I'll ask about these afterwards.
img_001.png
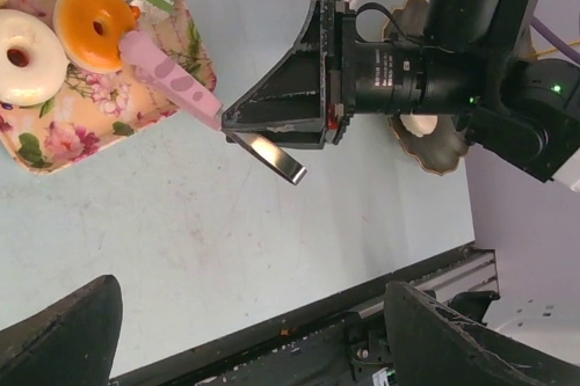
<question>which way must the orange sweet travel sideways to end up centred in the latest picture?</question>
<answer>Right.</answer>
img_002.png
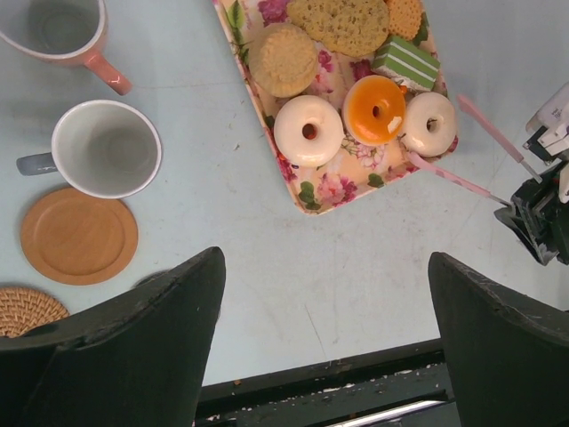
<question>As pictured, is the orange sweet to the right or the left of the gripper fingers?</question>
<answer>Right.</answer>
